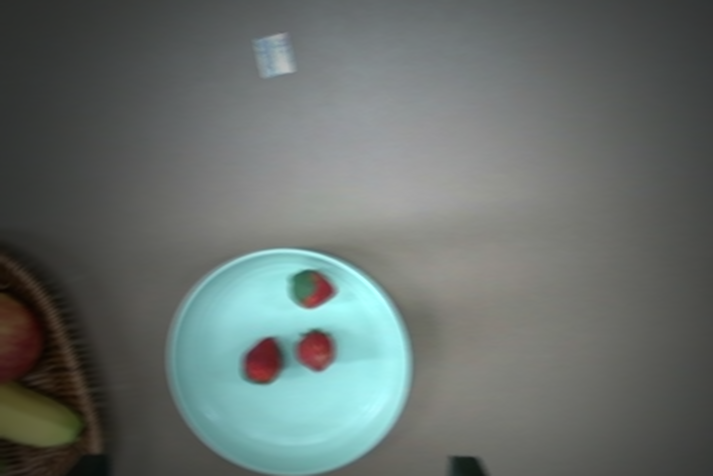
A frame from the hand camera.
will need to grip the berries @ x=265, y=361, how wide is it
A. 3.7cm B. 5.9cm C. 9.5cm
A
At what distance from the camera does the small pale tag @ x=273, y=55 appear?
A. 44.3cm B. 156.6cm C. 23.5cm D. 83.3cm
A
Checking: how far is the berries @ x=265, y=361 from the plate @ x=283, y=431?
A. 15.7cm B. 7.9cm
B
